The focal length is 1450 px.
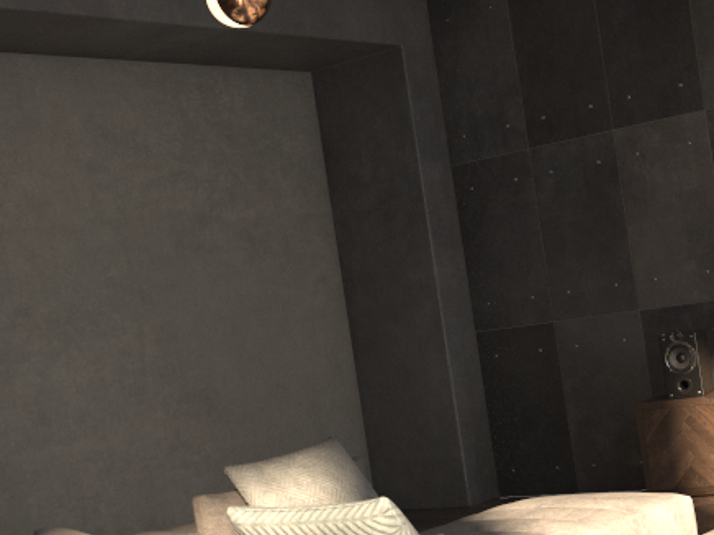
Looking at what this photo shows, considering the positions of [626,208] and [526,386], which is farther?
[526,386]

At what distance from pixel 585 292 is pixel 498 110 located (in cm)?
121

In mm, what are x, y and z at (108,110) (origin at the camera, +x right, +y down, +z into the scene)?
(-1294, -824, 7891)

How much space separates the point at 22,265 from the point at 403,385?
8.14ft

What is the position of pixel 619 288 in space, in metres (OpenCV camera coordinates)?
(1.48, 0.12, 8.04)

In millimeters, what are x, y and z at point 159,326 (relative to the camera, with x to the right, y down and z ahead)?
(-1048, 321, 7933)

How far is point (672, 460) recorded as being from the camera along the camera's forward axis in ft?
23.9

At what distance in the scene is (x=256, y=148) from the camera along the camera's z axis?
8.65 meters

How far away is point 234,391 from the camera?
8262 mm

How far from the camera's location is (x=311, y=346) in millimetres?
8764

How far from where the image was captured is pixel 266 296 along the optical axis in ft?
28.0

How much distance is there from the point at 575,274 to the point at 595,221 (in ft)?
1.09

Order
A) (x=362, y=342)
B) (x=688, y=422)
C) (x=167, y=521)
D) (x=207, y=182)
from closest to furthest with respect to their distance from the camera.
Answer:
(x=688, y=422), (x=167, y=521), (x=207, y=182), (x=362, y=342)

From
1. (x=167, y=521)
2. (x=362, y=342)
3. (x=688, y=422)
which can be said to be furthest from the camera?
(x=362, y=342)

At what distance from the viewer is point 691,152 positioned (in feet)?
25.2

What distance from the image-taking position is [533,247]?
332 inches

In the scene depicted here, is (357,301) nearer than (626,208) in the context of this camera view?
No

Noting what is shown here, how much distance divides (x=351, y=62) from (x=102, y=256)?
6.84ft

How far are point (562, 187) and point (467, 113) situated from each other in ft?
2.64

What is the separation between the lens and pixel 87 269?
7640 mm

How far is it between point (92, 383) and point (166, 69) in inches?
72.3

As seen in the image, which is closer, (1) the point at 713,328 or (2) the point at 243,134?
(1) the point at 713,328

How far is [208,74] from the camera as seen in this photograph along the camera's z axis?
8.45m
